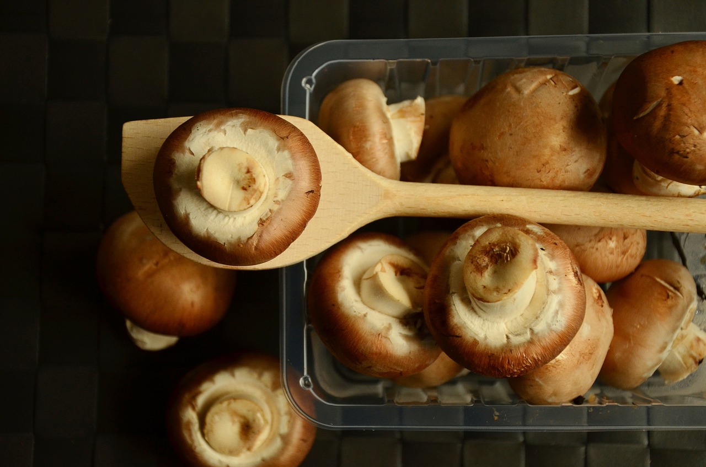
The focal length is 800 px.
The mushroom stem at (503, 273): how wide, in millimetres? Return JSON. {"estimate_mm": 25}
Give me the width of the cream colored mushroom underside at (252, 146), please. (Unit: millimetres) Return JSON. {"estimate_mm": 39}
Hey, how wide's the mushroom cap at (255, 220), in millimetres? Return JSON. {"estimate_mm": 53}
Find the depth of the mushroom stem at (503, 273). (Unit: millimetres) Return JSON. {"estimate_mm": 241}
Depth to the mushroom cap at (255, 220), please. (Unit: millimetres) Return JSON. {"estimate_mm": 254}
